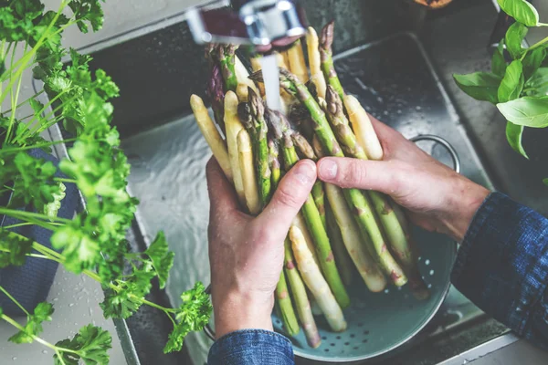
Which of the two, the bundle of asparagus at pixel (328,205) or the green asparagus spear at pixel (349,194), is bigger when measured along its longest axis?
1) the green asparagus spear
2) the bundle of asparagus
2
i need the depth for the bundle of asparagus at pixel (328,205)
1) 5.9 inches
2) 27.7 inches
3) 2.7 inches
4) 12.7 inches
2
